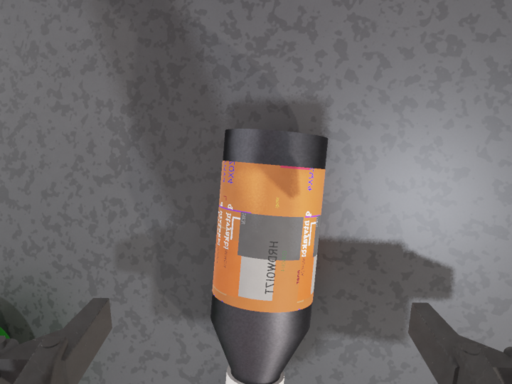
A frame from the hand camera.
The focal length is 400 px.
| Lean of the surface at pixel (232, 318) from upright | 72° |
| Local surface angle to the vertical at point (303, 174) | 46° |
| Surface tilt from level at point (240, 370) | 31° |
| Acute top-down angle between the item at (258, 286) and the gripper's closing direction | 86° |
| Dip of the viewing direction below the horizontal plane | 76° |
